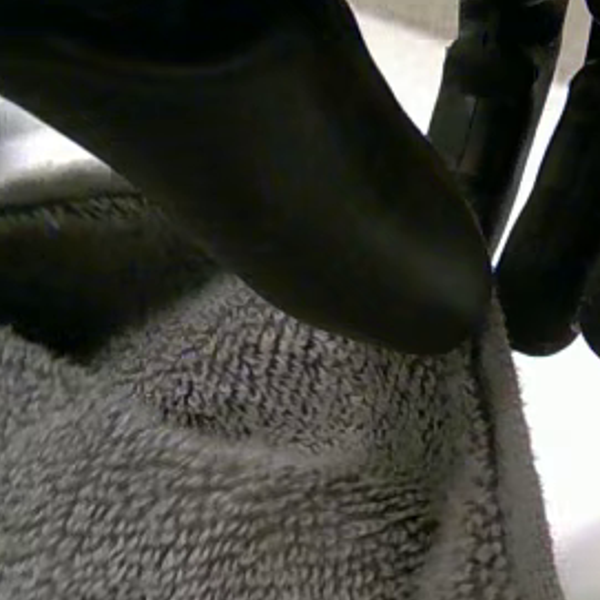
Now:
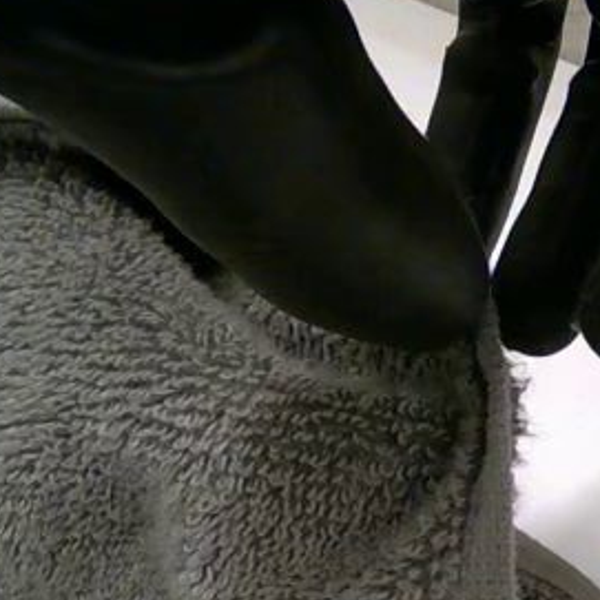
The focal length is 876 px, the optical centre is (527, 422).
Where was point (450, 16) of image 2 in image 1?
[440, 41]
